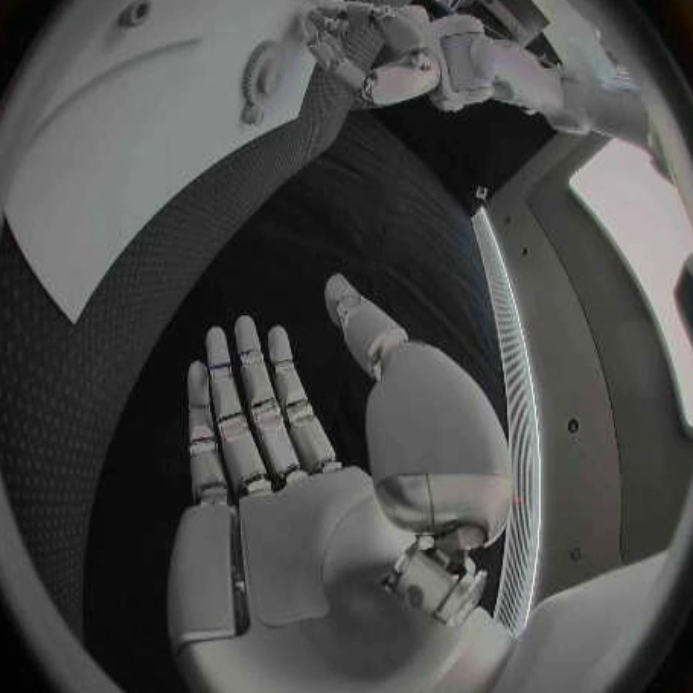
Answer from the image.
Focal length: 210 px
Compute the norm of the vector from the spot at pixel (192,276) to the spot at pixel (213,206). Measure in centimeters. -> About 8.6 centimeters
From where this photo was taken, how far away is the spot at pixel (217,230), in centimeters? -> About 24.4 centimeters
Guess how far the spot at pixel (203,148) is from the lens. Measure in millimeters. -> About 129 millimeters
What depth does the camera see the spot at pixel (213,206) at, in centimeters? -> About 20.4 centimeters
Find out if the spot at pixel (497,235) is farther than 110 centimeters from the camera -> Yes
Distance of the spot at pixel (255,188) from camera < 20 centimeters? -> No
